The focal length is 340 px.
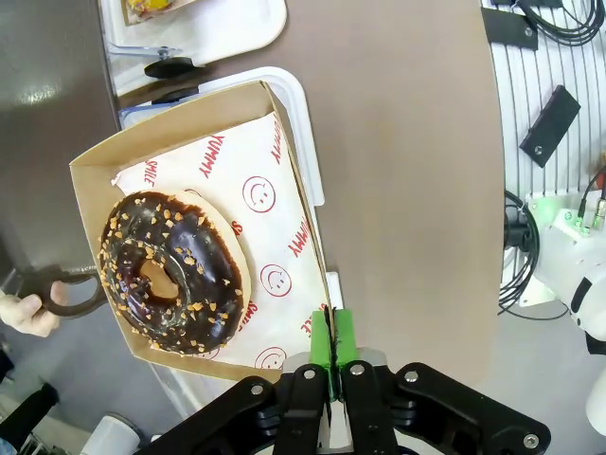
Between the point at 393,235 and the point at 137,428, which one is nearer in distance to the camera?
the point at 393,235

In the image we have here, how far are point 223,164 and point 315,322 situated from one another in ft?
0.263

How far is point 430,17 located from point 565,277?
46.1cm

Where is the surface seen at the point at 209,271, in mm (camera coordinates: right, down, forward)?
(-40, 17, 145)

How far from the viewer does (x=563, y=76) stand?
444mm

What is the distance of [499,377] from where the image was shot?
145.4 cm

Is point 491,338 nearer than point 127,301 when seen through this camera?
No

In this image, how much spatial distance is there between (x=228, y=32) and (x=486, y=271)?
48.3 cm

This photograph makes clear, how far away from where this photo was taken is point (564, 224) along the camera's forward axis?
50.5 cm

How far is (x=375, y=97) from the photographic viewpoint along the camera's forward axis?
391 millimetres

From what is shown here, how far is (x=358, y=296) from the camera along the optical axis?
1.640 ft

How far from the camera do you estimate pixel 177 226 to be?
0.466ft

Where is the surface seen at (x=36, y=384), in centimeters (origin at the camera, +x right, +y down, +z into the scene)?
(-264.2, 150.8, 243.6)

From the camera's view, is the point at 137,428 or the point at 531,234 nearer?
the point at 531,234

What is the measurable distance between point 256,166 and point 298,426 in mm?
107

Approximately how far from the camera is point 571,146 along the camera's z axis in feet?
1.602

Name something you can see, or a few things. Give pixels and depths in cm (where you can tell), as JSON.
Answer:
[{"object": "donut", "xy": [169, 274], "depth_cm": 15.0}, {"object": "box wall", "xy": [312, 247]}]

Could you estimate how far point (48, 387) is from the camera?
2382mm
